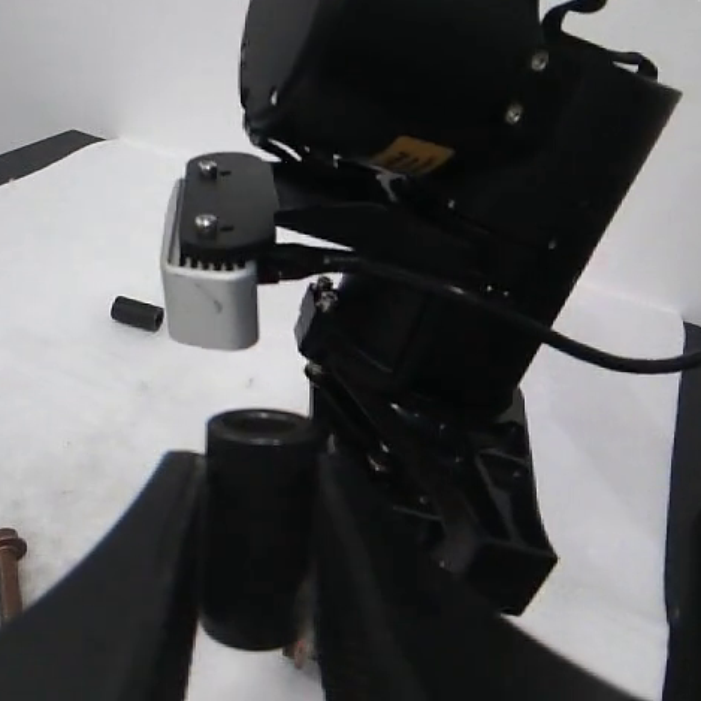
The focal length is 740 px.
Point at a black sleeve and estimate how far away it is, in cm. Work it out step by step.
Position in the image: (257, 568)
Edge pixels: (250, 651), (267, 409)
Span in the image = √((267 − 250)² + (651 − 409)²) = 243 px
Actual span ≈ 3.5 cm
Distance = focal length × actual span / span in the image = 740 × 3.5 / 243 = 10.7 cm
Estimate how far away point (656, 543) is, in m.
0.393
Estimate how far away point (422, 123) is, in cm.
17.2
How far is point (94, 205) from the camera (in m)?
0.677
